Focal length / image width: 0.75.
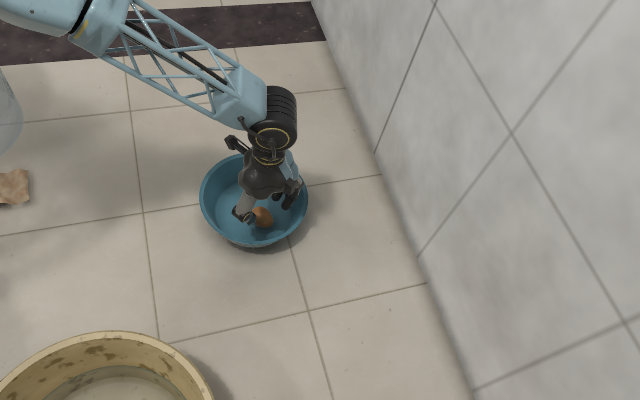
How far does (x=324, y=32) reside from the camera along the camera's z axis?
1471mm

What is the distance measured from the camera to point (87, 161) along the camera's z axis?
112.2 centimetres

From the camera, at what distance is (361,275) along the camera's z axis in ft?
3.535

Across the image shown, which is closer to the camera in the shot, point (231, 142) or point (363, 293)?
point (231, 142)

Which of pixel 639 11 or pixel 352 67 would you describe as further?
pixel 352 67

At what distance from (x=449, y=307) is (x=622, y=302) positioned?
439mm

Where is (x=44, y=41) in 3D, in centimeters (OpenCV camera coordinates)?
(-73.3, -42.2, 129.2)

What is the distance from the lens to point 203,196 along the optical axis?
3.414 feet

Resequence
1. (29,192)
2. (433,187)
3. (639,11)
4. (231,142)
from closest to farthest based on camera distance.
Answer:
1. (639,11)
2. (231,142)
3. (433,187)
4. (29,192)

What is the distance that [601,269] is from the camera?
620 mm

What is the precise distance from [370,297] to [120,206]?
58.6 cm

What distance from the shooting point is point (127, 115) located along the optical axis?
120.8 centimetres

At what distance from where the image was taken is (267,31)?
1.445 meters

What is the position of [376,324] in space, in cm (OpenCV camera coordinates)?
(11.9, 26.3, 102.4)

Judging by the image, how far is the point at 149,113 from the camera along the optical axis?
122.1cm

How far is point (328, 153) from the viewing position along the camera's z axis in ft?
4.074

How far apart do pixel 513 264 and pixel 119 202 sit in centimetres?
82.1

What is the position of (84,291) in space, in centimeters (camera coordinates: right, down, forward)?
(-46.9, 18.2, 96.7)

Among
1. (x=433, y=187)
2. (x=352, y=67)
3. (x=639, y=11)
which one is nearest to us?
(x=639, y=11)

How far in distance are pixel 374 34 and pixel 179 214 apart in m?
0.614

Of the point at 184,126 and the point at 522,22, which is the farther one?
the point at 184,126

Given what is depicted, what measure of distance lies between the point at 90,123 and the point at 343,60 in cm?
68.0

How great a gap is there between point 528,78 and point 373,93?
0.547 metres
